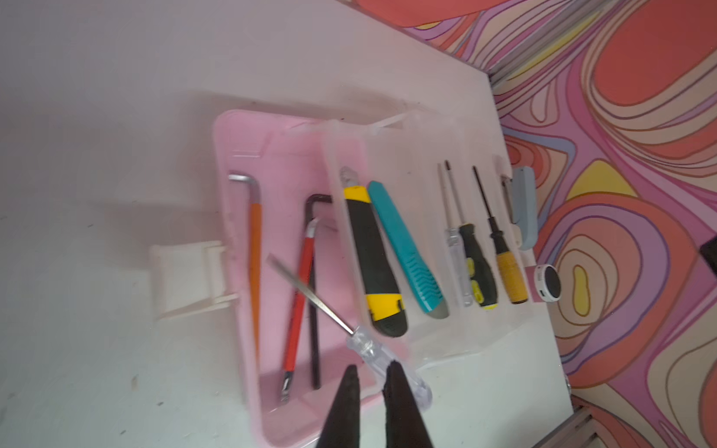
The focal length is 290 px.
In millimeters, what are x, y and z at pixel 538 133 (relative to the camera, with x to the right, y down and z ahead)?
(425, -200, 660)

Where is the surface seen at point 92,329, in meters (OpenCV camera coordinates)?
(-0.207, 0.077, 0.238)

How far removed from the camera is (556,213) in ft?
2.055

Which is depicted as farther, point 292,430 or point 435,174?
point 435,174

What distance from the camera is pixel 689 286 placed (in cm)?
44.9

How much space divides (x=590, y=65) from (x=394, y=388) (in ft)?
2.510

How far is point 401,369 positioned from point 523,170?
0.569m

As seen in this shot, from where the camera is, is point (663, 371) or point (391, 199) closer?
point (391, 199)

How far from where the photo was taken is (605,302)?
1.798ft

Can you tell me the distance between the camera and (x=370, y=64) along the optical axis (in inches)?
19.16

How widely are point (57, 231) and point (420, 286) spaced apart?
0.316 metres

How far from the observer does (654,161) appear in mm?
488

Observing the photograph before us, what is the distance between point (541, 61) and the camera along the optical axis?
65.7 centimetres

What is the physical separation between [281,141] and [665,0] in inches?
27.64

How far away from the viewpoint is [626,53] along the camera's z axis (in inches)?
20.57

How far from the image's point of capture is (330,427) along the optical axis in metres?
0.069
